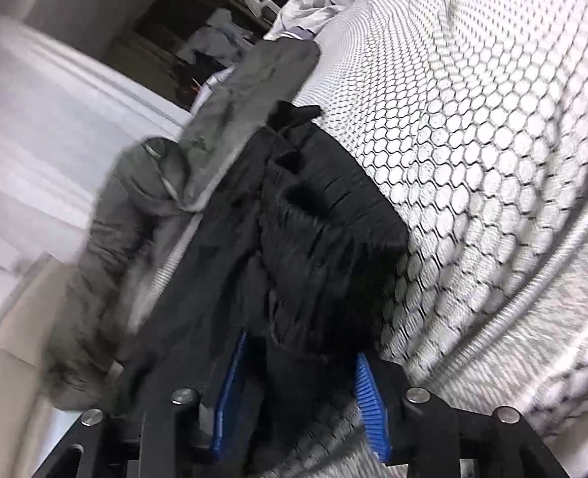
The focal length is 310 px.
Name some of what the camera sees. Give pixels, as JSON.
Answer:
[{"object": "pants", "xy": [325, 240]}]

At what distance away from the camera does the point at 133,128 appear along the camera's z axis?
1.506 meters

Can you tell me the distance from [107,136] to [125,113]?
0.633ft

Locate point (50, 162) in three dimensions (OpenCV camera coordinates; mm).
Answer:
(-1533, -511, 1456)

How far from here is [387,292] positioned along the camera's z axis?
0.112m

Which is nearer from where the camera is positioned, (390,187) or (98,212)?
(390,187)

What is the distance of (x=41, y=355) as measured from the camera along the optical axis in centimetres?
83.8

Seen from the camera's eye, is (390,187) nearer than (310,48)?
Yes

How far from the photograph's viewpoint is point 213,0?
2.703 meters

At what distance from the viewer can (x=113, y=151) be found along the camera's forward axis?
1.563 metres

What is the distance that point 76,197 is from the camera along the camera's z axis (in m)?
1.591

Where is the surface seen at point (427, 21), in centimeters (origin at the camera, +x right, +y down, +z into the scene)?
(10.9, -18.1, 18.9)

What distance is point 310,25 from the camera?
930 mm

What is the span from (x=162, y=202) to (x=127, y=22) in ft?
10.866

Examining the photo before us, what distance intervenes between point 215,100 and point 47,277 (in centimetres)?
168.4

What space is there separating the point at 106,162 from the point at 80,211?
1.206ft

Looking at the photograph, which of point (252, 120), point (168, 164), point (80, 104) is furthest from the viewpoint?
point (80, 104)

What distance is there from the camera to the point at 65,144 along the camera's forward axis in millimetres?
1443
